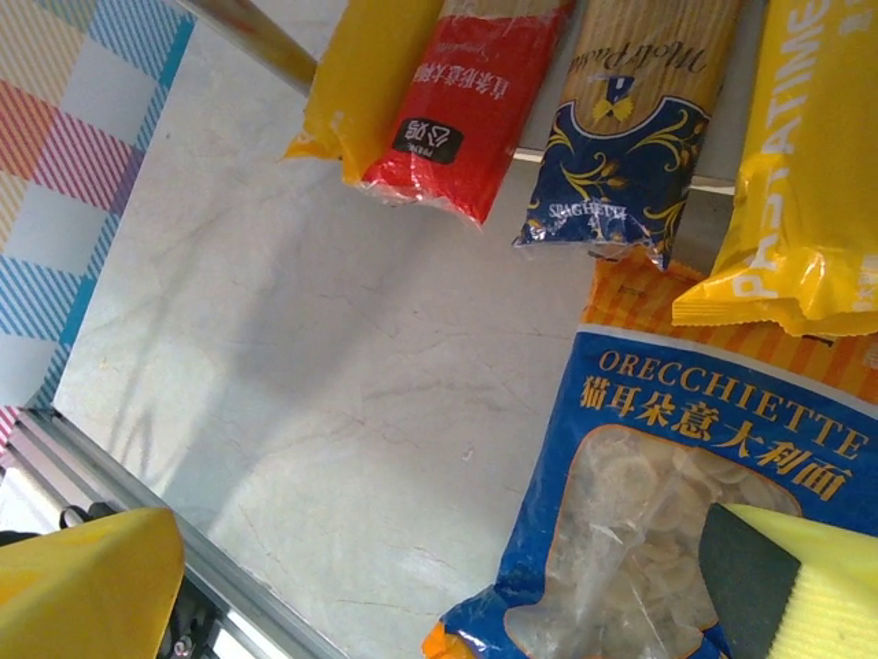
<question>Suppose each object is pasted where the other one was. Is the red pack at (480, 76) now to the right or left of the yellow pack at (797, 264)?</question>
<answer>Right</answer>
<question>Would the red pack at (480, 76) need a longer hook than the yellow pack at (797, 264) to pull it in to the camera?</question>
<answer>Yes</answer>
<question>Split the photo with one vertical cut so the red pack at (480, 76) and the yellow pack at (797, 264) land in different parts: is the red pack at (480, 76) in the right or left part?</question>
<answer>Left</answer>
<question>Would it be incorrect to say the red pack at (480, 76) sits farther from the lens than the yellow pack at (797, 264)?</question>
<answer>No</answer>
